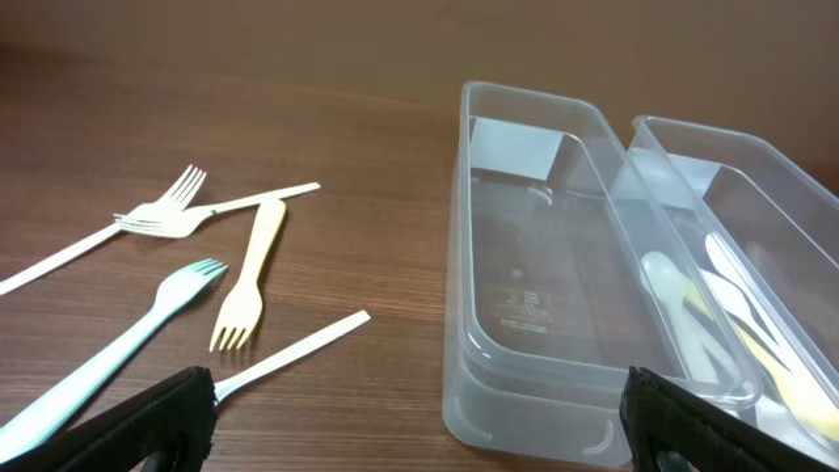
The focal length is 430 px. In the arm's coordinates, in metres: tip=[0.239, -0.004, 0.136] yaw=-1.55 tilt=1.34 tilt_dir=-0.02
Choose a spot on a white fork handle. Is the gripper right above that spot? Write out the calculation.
White fork handle: pixel (106, 234)
Where the gripper would land: below the picture
Error right in the picture ≈ -0.216 m
Error up in the picture ≈ 0.196 m
Picture right, in the arm's axes = (cos(yaw), sin(yaw)) = (cos(-1.55), sin(-1.55)) = (0.021, -1.000)
Picture up, in the arm's axes = (-sin(yaw), cos(yaw)) = (1.000, 0.021)
Move = error right · picture right + error up · picture up = -0.216 · (0.021, -1.000) + 0.196 · (1.000, 0.021) = (0.191, 0.220) m
New position = tip + move = (0.239, -0.004) + (0.191, 0.220) = (0.430, 0.216) m
Distance to move = √(0.191² + 0.220²) = 0.291 m
Lined up (within 0.02 m)? 0.291 ≥ 0.02, so no
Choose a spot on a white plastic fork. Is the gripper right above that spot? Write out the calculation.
White plastic fork: pixel (176, 198)
Where the gripper would land: below the picture
Error right in the picture ≈ -0.184 m
Error up in the picture ≈ 0.243 m
Picture right, in the arm's axes = (cos(yaw), sin(yaw)) = (cos(-1.55), sin(-1.55)) = (0.021, -1.000)
Picture up, in the arm's axes = (-sin(yaw), cos(yaw)) = (1.000, 0.021)
Move = error right · picture right + error up · picture up = -0.184 · (0.021, -1.000) + 0.243 · (1.000, 0.021) = (0.239, 0.189) m
New position = tip + move = (0.239, -0.004) + (0.239, 0.189) = (0.478, 0.185) m
Distance to move = √(0.239² + 0.189²) = 0.305 m
Lined up (within 0.02 m)? 0.305 ≥ 0.02, so no
